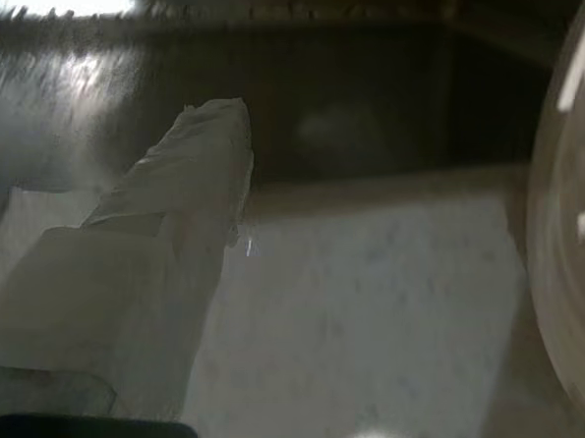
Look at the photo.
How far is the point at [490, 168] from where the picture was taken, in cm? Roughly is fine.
16 cm
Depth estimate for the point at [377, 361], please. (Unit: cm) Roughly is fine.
17 cm
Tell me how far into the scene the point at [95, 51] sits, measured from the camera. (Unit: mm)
299 mm
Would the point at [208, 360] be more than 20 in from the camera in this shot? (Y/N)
N
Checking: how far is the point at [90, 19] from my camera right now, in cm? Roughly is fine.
31 cm
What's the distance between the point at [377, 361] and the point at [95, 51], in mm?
204 mm
